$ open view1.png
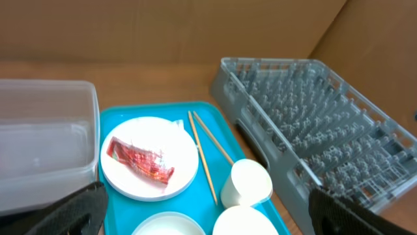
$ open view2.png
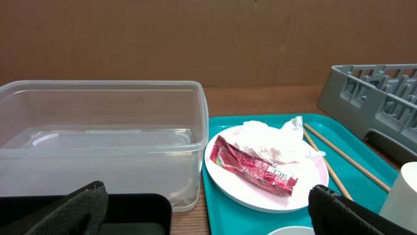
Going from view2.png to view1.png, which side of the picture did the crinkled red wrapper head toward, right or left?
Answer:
Left.
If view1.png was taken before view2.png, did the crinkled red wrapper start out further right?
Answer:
No.
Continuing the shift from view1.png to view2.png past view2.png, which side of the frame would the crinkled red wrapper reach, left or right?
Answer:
Right.
